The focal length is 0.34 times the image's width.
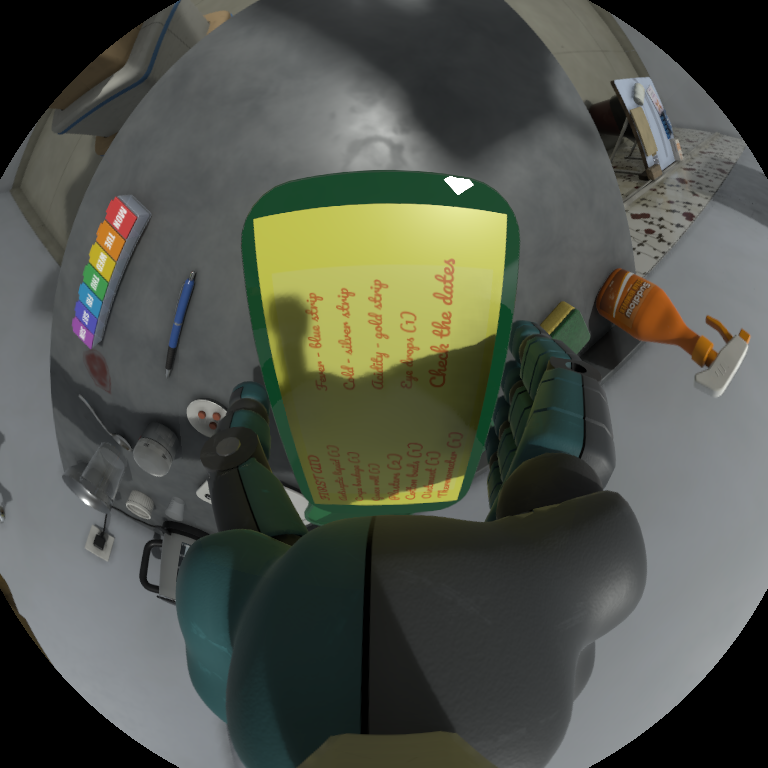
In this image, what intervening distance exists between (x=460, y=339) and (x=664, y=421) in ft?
1.09

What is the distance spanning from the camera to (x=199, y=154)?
4.86 inches

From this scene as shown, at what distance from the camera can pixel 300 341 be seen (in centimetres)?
14.8

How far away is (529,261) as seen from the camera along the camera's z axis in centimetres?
23.6

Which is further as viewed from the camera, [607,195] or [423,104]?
[607,195]

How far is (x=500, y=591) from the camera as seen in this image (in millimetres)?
21

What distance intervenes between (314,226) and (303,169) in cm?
11.0

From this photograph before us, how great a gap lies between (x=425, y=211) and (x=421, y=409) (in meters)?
0.12

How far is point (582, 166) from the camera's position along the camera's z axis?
0.535ft

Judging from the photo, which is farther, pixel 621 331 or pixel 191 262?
pixel 621 331

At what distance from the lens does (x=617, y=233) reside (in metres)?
0.21

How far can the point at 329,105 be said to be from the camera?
125mm

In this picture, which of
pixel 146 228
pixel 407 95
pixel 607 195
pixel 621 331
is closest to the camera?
pixel 407 95

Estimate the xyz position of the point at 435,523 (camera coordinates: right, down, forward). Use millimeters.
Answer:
(8, 21, 36)

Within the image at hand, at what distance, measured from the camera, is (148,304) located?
7.52 inches

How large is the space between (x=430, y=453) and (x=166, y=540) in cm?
72.7

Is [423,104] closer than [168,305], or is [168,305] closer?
[423,104]

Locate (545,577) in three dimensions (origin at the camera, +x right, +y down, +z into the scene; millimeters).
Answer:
(22, 26, 24)

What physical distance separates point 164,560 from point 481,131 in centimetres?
95.6

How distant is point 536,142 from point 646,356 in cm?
33.5

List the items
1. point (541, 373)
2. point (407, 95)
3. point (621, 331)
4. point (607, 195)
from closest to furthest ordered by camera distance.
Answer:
point (541, 373) → point (407, 95) → point (607, 195) → point (621, 331)

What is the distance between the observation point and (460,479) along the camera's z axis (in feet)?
0.70

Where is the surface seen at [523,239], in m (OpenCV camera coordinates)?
(0.147, -0.152, 0.220)
